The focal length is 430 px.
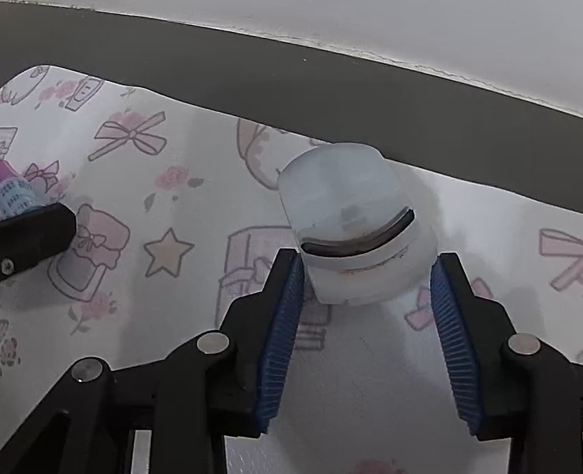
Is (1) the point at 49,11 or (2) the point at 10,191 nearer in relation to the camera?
(2) the point at 10,191

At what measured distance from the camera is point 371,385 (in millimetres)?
119

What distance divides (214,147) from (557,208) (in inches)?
5.27

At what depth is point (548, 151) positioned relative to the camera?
0.462 ft

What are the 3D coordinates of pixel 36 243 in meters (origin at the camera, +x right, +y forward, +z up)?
(-0.088, 0.128, -0.006)

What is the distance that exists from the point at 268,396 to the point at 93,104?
0.588 feet

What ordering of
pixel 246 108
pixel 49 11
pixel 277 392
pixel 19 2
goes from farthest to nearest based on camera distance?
pixel 19 2 > pixel 49 11 > pixel 246 108 > pixel 277 392

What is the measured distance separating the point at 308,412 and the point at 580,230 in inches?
4.29

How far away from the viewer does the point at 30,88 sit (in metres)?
0.216

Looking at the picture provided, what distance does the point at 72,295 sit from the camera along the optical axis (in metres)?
0.149

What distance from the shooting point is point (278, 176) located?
14.9cm

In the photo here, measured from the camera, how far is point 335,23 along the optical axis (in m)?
0.170

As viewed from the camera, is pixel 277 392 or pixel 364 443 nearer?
pixel 277 392

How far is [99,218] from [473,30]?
0.167 m

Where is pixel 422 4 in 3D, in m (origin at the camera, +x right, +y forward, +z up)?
(0.049, 0.140, 0.088)

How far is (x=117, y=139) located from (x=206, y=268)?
0.081 meters

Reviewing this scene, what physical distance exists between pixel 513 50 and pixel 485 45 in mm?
12

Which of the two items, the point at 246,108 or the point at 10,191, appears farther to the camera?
the point at 246,108

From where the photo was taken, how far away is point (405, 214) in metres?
0.130

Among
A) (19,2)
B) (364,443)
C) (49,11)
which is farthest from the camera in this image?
(19,2)

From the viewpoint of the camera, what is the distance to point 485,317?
0.277 ft

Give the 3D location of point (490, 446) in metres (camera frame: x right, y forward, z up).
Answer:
(0.053, 0.104, -0.064)

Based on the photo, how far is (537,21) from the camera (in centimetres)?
12.0
